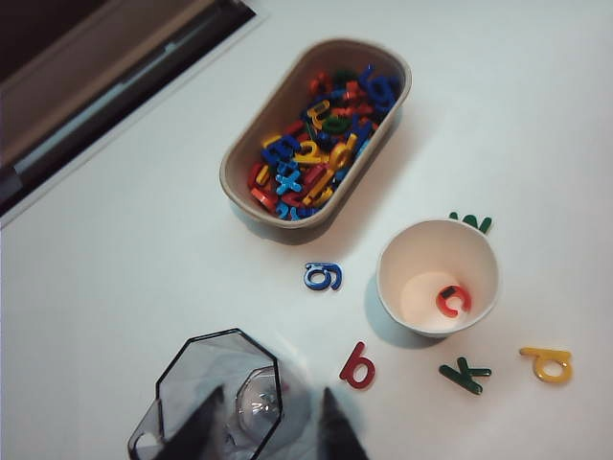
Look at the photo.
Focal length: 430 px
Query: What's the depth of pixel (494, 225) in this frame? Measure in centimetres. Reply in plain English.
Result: The distance between the lens and pixel (494, 225) is 35.5 centimetres.
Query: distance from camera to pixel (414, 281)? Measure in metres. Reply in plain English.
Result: From the lens, pixel (414, 281) is about 0.346 metres away.
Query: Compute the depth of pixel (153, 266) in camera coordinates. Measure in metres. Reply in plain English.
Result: Pixel (153, 266) is at a depth of 0.414 metres.
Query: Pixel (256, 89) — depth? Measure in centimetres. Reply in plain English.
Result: Seen from the camera, pixel (256, 89) lies at a depth of 46.7 centimetres.
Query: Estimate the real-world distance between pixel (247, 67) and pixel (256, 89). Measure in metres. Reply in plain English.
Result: In the real scene, pixel (247, 67) and pixel (256, 89) are separated by 0.034 metres, point to point.
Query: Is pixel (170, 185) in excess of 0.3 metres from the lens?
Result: yes
